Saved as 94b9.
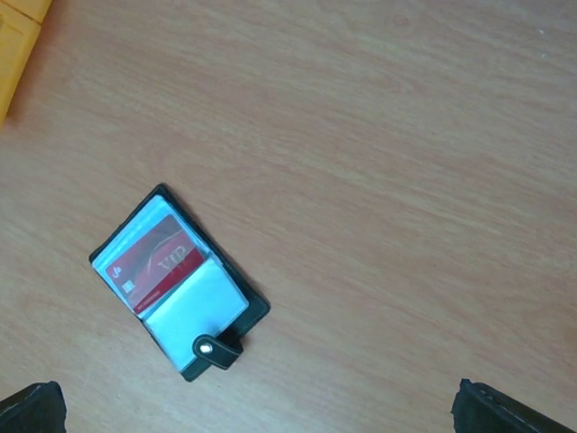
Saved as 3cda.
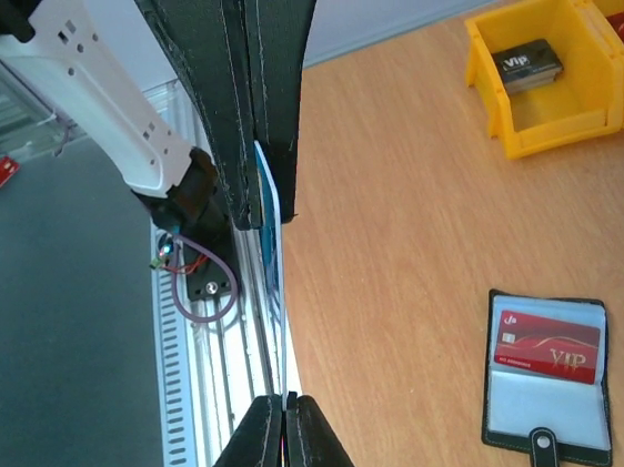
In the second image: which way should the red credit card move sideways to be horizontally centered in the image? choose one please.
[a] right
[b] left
[b]

